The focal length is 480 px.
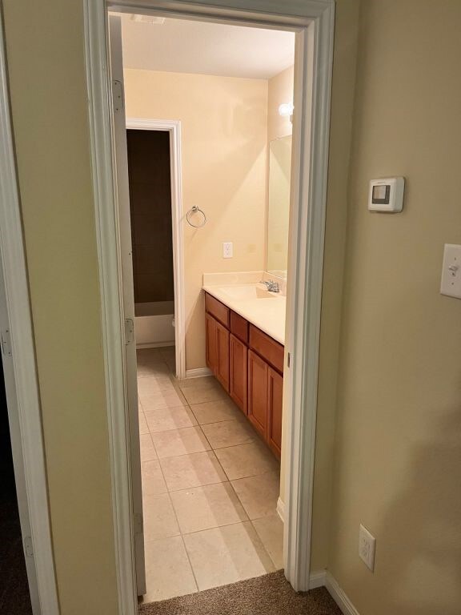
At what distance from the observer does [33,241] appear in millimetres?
1389

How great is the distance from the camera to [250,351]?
3.04m

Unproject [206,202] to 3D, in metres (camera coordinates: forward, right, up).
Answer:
(3.82, -0.19, 0.83)

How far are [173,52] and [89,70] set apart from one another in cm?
196

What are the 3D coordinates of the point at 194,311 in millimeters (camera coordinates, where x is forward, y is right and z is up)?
(4023, -299, -37)

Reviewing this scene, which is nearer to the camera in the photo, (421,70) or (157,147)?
(421,70)

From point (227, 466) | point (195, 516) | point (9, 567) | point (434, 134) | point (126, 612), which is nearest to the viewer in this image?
point (434, 134)

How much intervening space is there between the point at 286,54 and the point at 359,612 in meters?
3.03

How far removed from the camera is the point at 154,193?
18.0 ft

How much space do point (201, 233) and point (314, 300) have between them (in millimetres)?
2311

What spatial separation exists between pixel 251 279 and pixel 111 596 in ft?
9.02

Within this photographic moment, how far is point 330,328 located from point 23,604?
1.59m

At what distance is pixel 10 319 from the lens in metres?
1.40

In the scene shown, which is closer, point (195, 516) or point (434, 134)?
point (434, 134)

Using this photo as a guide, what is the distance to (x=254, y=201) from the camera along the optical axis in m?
3.93

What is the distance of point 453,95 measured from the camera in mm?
1162

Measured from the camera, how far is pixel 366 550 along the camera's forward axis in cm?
165

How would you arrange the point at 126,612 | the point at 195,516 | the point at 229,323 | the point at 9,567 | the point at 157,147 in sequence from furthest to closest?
the point at 157,147
the point at 229,323
the point at 195,516
the point at 9,567
the point at 126,612

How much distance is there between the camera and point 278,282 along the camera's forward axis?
12.3 feet

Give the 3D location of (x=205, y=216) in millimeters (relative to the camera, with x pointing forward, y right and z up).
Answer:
(3840, -202, 727)

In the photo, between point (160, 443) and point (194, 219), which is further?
point (194, 219)

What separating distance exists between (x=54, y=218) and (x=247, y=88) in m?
2.77

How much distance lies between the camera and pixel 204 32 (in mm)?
2668
